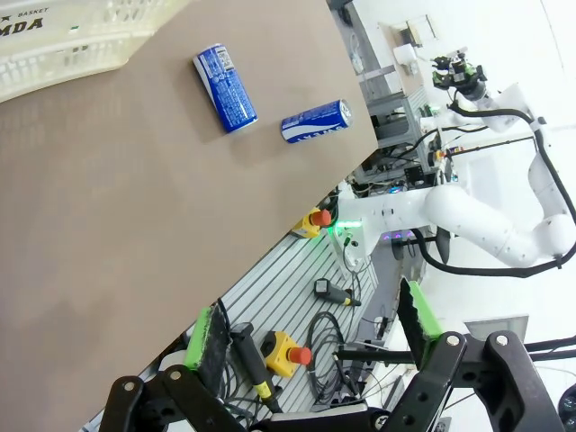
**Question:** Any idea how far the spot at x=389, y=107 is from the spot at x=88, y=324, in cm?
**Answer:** about 286.9 centimetres

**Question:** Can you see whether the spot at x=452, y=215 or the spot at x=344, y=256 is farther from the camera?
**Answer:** the spot at x=344, y=256

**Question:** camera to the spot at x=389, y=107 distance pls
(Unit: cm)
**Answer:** about 268.7 centimetres

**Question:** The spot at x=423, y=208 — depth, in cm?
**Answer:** about 84.2 centimetres

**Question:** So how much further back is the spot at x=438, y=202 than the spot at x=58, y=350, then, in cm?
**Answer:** about 52.9 centimetres

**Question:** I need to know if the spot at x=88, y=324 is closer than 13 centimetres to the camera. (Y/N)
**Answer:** N

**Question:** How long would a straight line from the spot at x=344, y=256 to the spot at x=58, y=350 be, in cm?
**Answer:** about 85.3 centimetres

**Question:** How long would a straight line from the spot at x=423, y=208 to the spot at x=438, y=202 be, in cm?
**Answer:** about 6.3 centimetres

